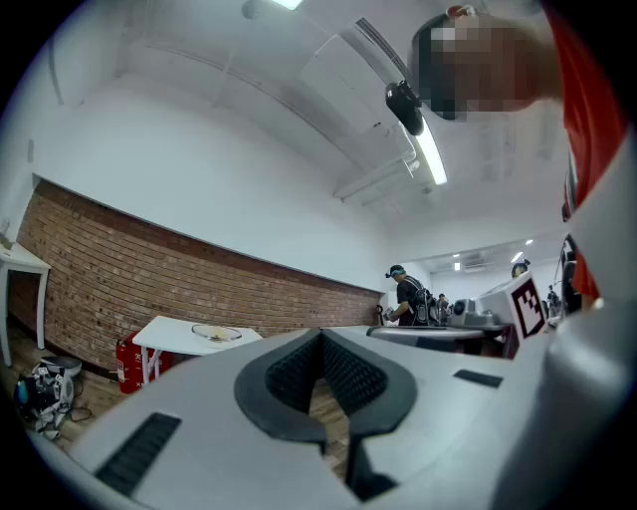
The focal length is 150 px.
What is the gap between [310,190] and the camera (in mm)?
2106

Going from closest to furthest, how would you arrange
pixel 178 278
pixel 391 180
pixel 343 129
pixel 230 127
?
pixel 178 278 → pixel 230 127 → pixel 343 129 → pixel 391 180

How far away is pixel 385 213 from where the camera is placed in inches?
133.75

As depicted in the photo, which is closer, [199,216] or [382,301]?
[199,216]

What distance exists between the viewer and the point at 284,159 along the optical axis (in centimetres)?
187.4

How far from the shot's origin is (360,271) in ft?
8.656

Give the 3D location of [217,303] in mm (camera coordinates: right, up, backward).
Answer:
(-958, -455, -1236)

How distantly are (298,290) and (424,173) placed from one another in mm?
2703

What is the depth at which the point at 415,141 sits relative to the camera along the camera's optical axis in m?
1.576

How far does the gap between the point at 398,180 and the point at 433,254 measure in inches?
67.66

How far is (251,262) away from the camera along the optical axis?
153.4cm

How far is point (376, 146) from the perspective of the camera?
1.958 m

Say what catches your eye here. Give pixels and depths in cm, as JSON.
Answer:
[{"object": "lid", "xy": [216, 334], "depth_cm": 83.9}]

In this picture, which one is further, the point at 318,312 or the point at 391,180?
the point at 391,180

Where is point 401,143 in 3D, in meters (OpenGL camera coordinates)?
(1.007, 1.356, -1.452)

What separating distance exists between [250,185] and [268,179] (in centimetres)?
26.2

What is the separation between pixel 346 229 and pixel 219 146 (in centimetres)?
216.3

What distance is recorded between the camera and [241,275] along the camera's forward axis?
4.724ft
